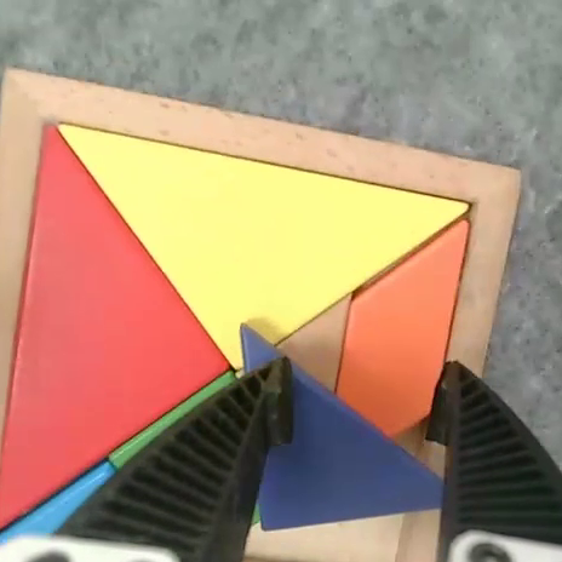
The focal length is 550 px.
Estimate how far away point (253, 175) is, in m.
0.132
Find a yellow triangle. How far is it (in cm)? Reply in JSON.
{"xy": [259, 242], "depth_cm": 13.3}
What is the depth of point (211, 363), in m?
0.134
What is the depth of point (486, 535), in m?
0.078
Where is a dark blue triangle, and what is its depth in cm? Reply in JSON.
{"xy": [339, 471], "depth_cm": 12.7}
